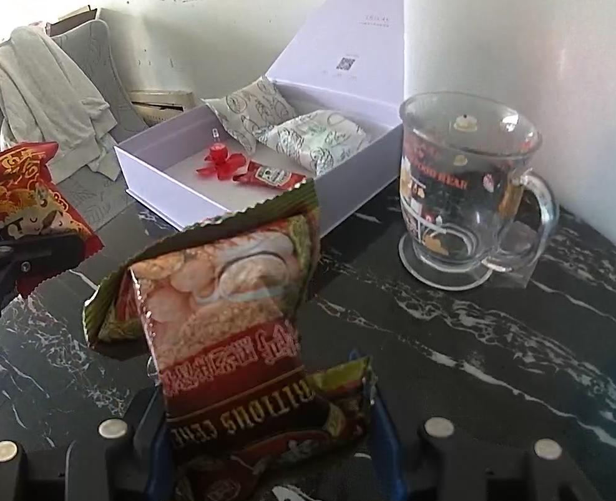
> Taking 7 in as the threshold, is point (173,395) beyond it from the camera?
No.
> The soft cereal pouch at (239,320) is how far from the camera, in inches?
About 3.5 in.
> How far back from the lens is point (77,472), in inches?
About 2.2 in.
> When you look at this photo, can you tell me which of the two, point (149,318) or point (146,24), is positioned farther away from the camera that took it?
Point (146,24).
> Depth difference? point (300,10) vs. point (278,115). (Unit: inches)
About 8.2 in.
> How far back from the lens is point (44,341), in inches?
About 9.7 in.
